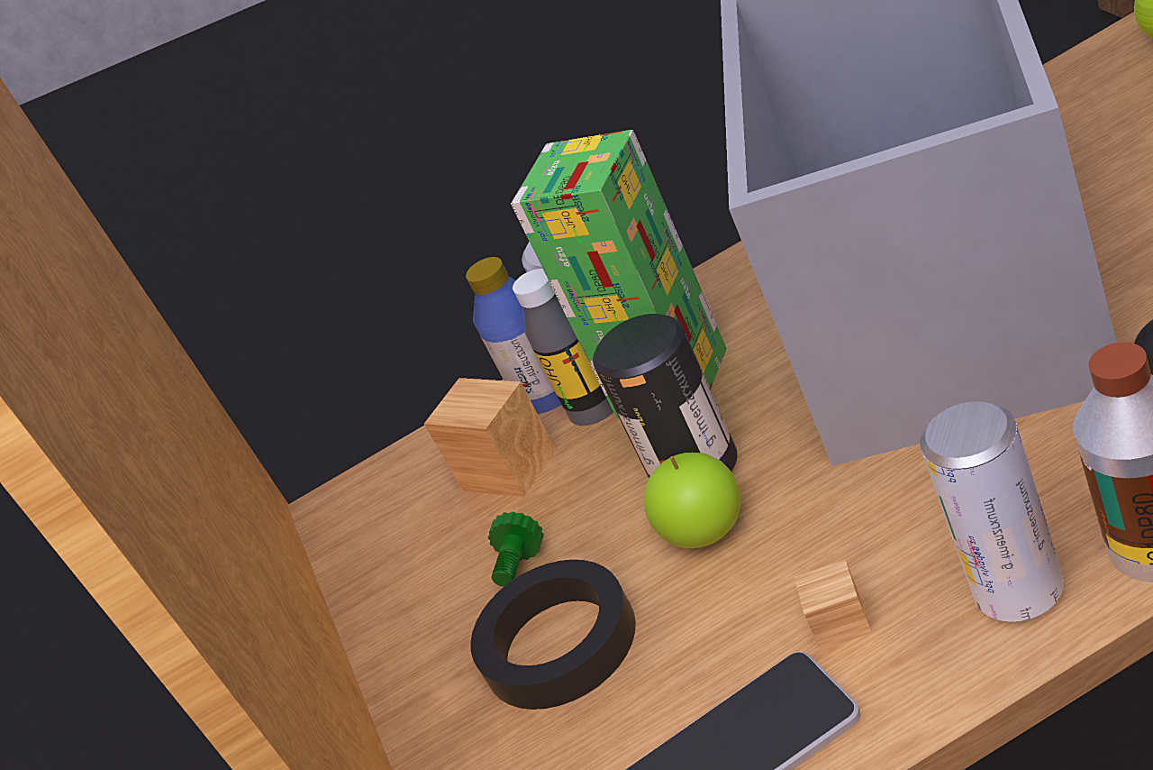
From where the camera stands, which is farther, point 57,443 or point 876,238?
point 876,238

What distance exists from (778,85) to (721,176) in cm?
144.0

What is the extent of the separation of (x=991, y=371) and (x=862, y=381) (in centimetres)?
8.3

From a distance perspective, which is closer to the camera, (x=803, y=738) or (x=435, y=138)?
(x=803, y=738)

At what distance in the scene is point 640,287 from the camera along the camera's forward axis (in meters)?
1.146

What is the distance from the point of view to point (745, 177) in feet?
3.315

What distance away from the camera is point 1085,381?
1055 millimetres

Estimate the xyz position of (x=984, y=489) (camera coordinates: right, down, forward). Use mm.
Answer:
(221, 56, 878)

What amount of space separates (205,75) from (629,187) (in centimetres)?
312.0

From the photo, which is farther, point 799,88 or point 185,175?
point 185,175

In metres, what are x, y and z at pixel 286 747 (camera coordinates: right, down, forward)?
(-0.135, 0.169, 0.755)

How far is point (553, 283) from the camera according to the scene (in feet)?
3.843

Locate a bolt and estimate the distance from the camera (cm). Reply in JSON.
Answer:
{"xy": [512, 544], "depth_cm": 113.9}

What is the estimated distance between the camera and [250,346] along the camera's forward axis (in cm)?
286.5

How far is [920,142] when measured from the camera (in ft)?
3.162

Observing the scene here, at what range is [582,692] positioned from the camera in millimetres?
1034

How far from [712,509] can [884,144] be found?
0.381 meters

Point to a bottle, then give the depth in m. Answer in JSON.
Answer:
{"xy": [559, 351], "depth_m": 1.212}

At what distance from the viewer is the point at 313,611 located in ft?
3.653
